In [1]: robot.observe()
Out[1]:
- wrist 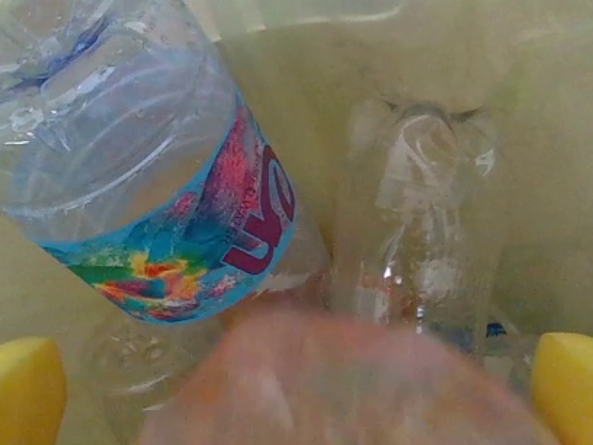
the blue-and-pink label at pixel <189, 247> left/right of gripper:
left
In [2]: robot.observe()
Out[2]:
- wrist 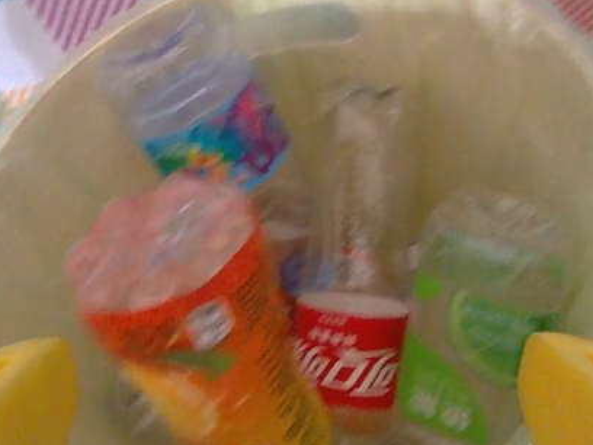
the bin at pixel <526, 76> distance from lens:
0.240 m
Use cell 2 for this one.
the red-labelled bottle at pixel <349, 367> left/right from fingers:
right 0.028 m
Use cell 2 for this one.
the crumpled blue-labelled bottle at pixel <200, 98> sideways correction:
left 0.043 m
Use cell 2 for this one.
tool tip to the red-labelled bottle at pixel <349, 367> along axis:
0.134 m
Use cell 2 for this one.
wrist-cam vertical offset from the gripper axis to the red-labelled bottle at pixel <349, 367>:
down 0.144 m
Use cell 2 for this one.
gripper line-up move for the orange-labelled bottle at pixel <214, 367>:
left 0.024 m; down 0.062 m
